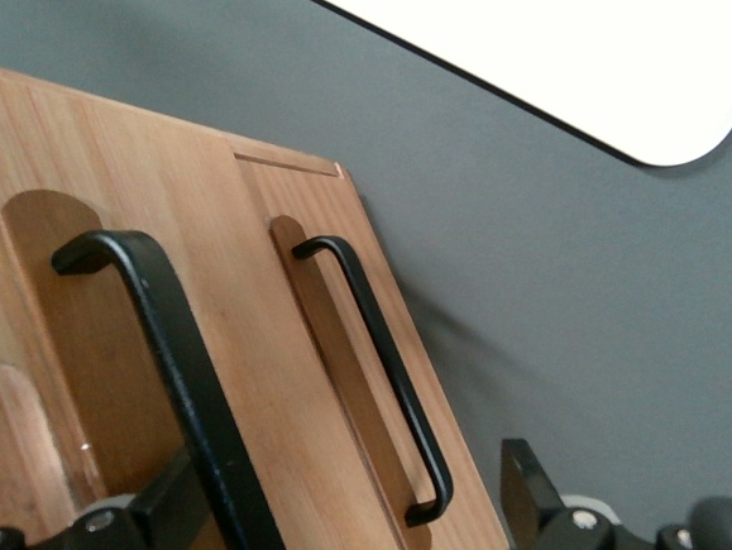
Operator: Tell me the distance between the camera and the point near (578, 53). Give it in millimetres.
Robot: 322 mm
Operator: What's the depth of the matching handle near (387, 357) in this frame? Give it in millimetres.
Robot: 255 mm
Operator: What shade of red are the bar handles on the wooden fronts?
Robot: The handles are not red; they are black.
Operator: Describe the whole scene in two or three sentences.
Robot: A light wooden piece of furniture with two black bar handles stands at a tilt against a plain grey background. A bright white panel with a rounded corner and a dark edge fills the upper right. Black parts of the gripper show along the bottom edge.
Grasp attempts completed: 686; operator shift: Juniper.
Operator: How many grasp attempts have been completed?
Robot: 686 grasp attempts have been completed.
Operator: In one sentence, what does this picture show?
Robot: It shows a tilted close-up of a wooden unit with two black bar handles, in front of a grey surface with a bright white panel above.
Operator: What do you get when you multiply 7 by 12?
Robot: Multiplying 7 by 12 gives 84.
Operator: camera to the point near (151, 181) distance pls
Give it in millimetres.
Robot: 205 mm
